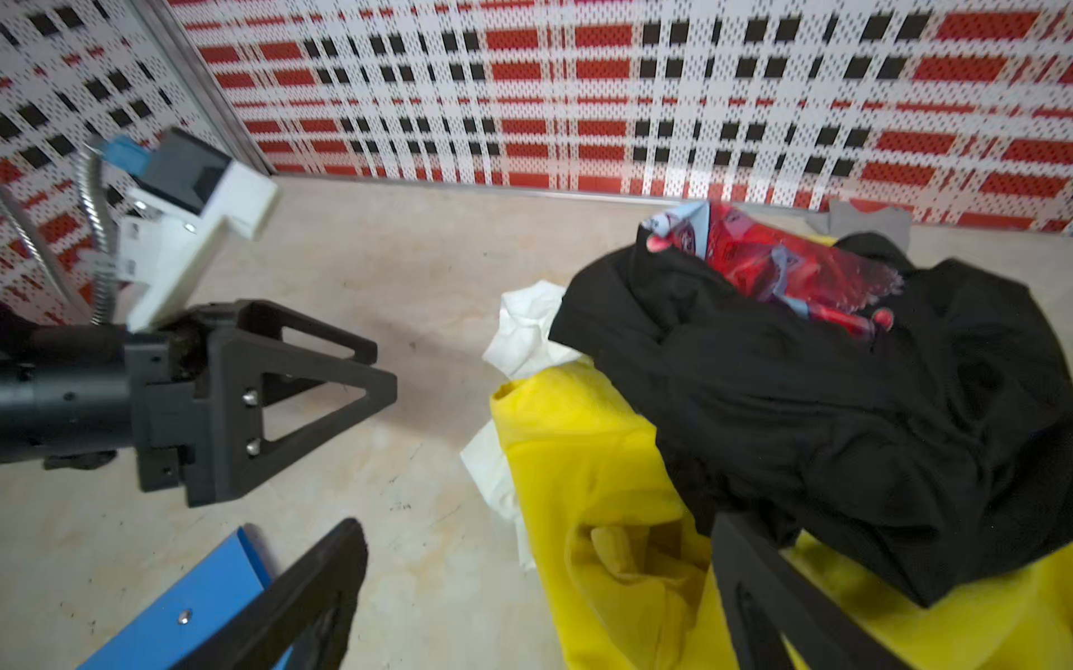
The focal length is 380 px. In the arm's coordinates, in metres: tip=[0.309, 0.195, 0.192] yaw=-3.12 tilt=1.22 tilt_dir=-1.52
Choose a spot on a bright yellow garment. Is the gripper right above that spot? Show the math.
Bright yellow garment: pixel (620, 550)
Where the gripper would land: (563, 624)
Gap right in the image ~ 0.032 m
Gap up in the image ~ 0.023 m
Image right, in the arm's axes = (cos(yaw), sin(yaw)) = (cos(-3.12), sin(-3.12)) = (-1.000, -0.022)
Image up, in the arm's axes = (-sin(yaw), cos(yaw)) = (0.022, -1.000)
Move = gap right * image right + gap up * image up = 0.032 * (-1.000, -0.022) + 0.023 * (0.022, -1.000) = (-0.031, -0.024) m
Target = tip + move = (0.309, 0.195) + (-0.031, -0.024) = (0.278, 0.171) m
Length of the move = sqrt((-0.031)**2 + (-0.024)**2) = 0.039 m
Lined up (within 0.02 m)? 0.039 >= 0.02, so no
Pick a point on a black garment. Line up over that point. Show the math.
Black garment: pixel (900, 445)
Where the gripper would land: (563, 624)
Gap right in the image ~ 0.147 m
Gap up in the image ~ 0.045 m
Image right, in the arm's axes = (cos(yaw), sin(yaw)) = (cos(-3.12), sin(-3.12)) = (-1.000, -0.022)
Image up, in the arm's axes = (-sin(yaw), cos(yaw)) = (0.022, -1.000)
Move = gap right * image right + gap up * image up = 0.147 * (-1.000, -0.022) + 0.045 * (0.022, -1.000) = (-0.146, -0.048) m
Target = tip + move = (0.309, 0.195) + (-0.146, -0.048) = (0.163, 0.147) m
Length of the move = sqrt((-0.146)**2 + (-0.048)**2) = 0.154 m
Lined up to begin with (within 0.02 m)? 0.154 >= 0.02, so no
